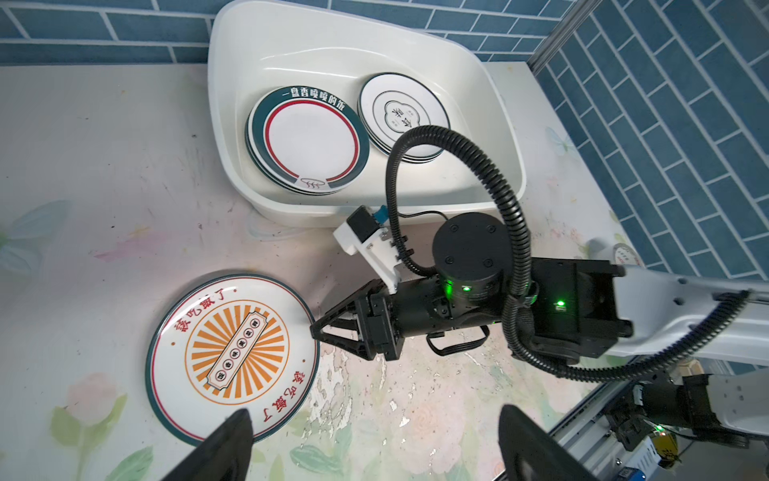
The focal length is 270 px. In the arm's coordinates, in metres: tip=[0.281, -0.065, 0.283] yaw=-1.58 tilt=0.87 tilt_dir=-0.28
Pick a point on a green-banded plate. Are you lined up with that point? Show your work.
Green-banded plate: pixel (309, 139)
Where the gripper would land, going straight down: (304, 388)
Error right in the image: about -0.022 m
Error up in the image: about 0.334 m
Image right, in the arm's axes = (cos(yaw), sin(yaw)) = (cos(-1.58), sin(-1.58)) = (-0.009, -1.000)
Image up, in the arm's axes = (-sin(yaw), cos(yaw)) = (1.000, -0.009)
Move = error right * image right + error up * image up = -0.022 * (-0.009, -1.000) + 0.334 * (1.000, -0.009) = (0.334, 0.019) m
Target = tip + move = (0.281, -0.065) + (0.334, 0.019) = (0.615, -0.046) m
Distance to move = sqrt(0.334^2 + 0.019^2) = 0.335 m
Lined up (within 0.02 m)? 0.335 >= 0.02, so no
